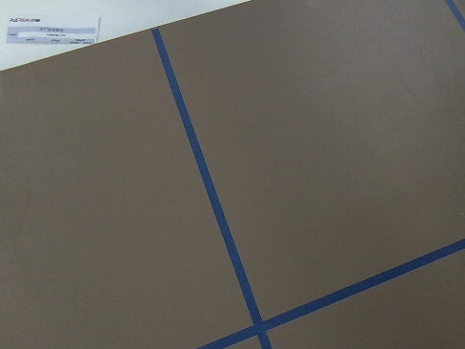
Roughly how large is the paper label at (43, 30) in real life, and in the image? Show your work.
Physical size ~ 14.0 cm
Edge pixels: (8, 30), (98, 30)
Size in pixels = 98 - 8 = 90 px
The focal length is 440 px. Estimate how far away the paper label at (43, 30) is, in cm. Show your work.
Distance from the camera = focal length * physical size / size in pixels = 440 * 14.0 / 90 = 68.4 cm
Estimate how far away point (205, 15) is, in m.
0.598
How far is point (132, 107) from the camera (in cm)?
54.9
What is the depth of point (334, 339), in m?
0.467
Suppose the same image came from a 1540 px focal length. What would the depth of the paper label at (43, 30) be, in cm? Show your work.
Distance from the camera = focal length * physical size / size in pixels = 1540 * 14.0 / 90 = 239.6 cm
